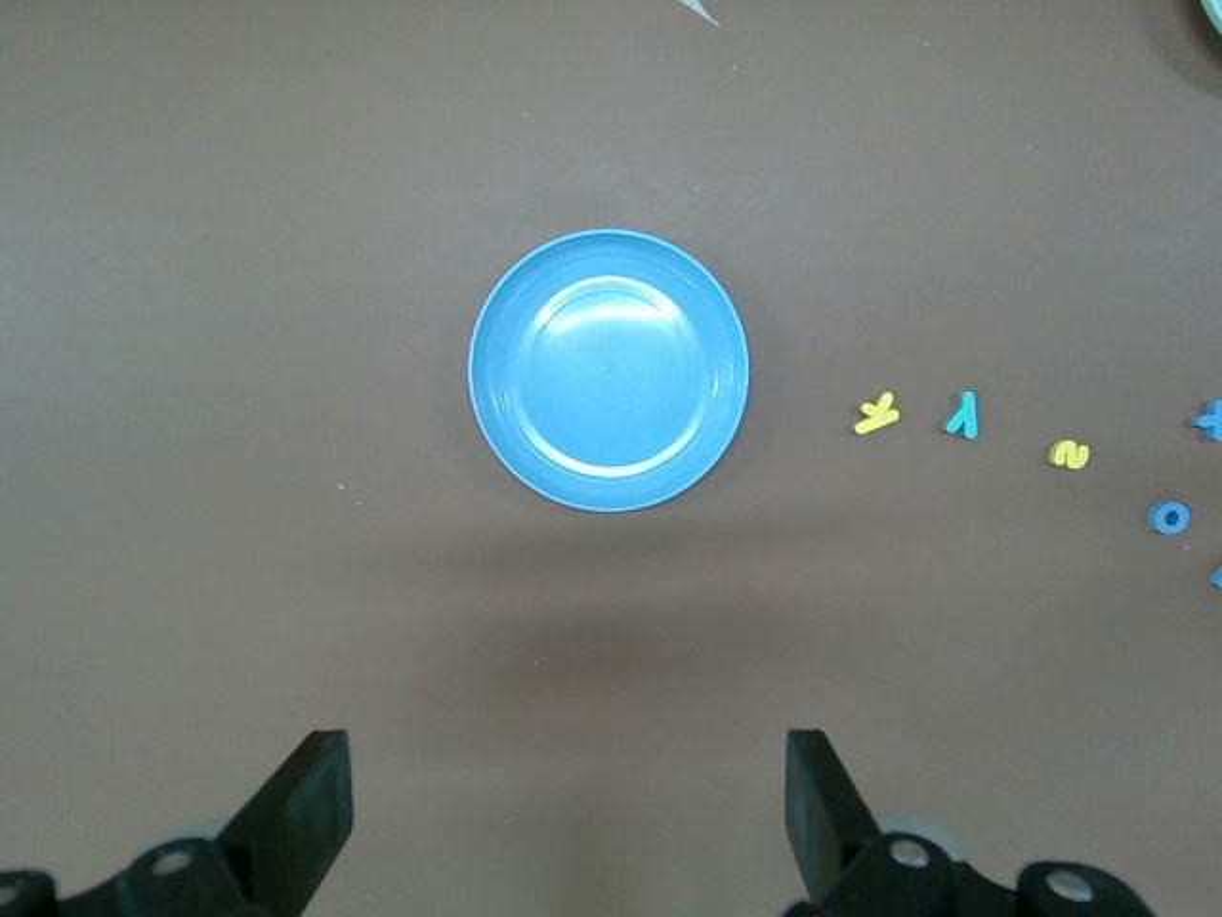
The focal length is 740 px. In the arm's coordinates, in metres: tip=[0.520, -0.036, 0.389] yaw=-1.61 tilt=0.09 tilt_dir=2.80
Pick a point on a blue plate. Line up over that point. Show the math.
Blue plate: at (608, 344)
Where the gripper would land: (616, 461)
Error right in the picture ≈ -0.004 m
Error up in the picture ≈ 0.084 m
Picture right, in the arm's axes = (cos(yaw), sin(yaw)) = (cos(-1.61), sin(-1.61)) = (-0.039, -0.999)
Picture up, in the arm's axes = (-sin(yaw), cos(yaw)) = (0.999, -0.039)
Move = error right × picture right + error up × picture up = -0.004 × (-0.039, -0.999) + 0.084 × (0.999, -0.039) = (0.084, 0.001) m
Target = tip + move = (0.520, -0.036) + (0.084, 0.001) = (0.604, -0.035) m
Length of the move = √(0.084² + 0.001²) = 0.084 m
Lined up before the move (within 0.02 m)? 0.084 ≥ 0.02, so no
